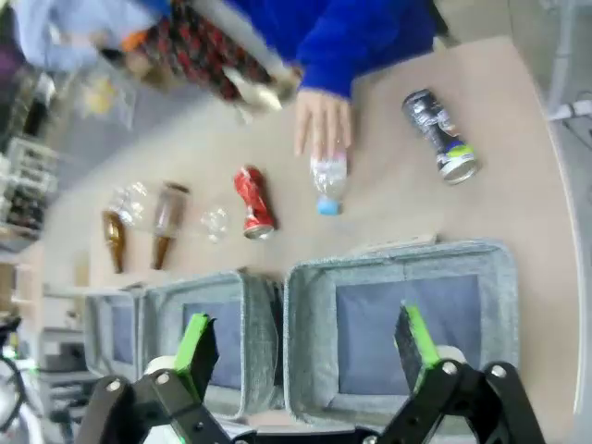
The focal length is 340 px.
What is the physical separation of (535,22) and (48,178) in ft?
16.693

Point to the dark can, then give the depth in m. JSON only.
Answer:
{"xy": [438, 137], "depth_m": 0.394}

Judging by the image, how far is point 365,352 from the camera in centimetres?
44.0

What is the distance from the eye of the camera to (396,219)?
460mm

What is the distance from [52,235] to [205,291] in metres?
3.977

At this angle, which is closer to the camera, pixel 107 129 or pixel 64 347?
pixel 64 347

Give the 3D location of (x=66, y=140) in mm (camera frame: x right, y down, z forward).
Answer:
(-3073, -1188, 3659)

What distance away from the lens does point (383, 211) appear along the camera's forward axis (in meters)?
0.473

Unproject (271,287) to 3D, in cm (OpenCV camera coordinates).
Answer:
(-3.8, 9.1, 52.2)

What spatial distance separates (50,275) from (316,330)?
4.081 metres

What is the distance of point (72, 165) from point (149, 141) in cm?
178.6

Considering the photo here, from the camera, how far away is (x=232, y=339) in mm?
570

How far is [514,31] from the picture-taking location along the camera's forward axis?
1069 millimetres

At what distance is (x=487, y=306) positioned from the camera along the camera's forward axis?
36.3 centimetres

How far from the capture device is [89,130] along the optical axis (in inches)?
127.34

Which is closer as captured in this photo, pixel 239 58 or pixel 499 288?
pixel 499 288

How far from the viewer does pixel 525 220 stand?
0.361 metres

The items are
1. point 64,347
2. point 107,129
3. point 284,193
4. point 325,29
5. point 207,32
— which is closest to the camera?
point 325,29
